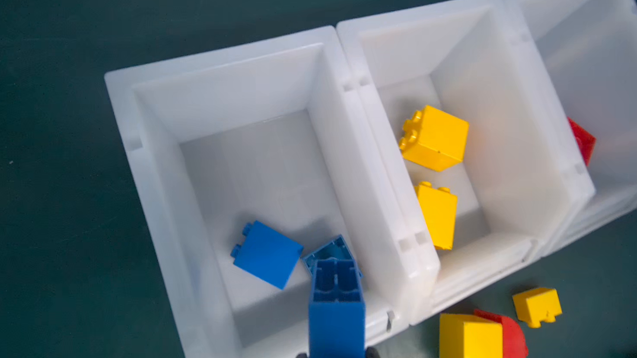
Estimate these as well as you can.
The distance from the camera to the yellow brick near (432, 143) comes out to 219 mm.
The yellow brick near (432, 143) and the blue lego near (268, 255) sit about 142 mm from each other.
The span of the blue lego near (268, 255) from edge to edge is 38 mm.
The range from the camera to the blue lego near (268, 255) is 199 mm.
